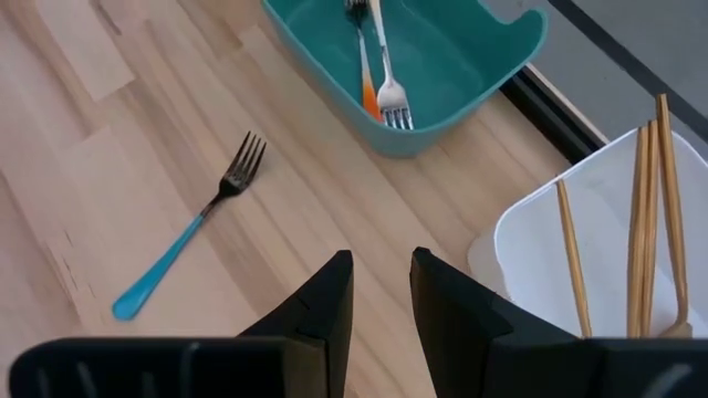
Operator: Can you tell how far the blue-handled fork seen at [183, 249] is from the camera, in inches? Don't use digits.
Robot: Eleven inches
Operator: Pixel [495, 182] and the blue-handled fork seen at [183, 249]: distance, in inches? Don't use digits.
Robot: Ten inches
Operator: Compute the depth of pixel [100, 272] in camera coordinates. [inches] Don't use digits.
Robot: Eleven inches
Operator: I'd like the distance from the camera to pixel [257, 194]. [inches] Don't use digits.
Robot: Twelve inches
